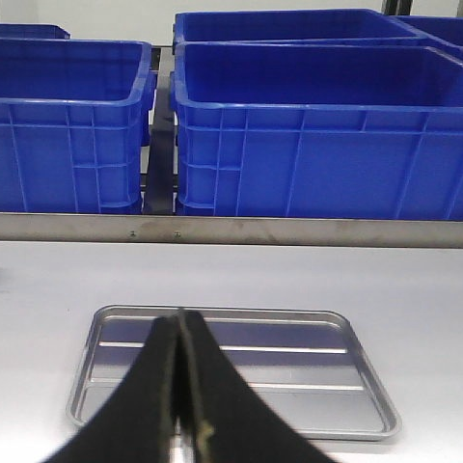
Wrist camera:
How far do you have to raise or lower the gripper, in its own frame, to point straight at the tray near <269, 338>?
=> 172 mm down
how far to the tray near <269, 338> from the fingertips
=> 320 mm
